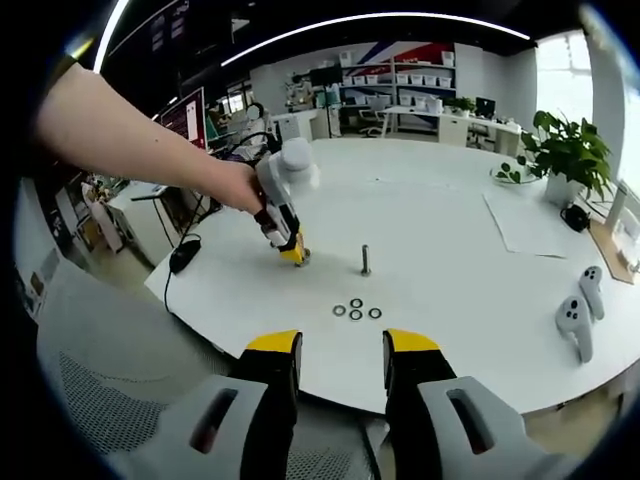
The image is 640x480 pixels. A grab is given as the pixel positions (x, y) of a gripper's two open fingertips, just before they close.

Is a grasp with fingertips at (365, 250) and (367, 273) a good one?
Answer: Yes

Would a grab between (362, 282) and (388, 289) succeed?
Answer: No

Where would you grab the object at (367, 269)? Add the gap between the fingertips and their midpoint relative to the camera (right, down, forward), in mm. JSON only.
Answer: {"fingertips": [[352, 261], [378, 260]], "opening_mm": 41, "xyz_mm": [50, 34, 334]}

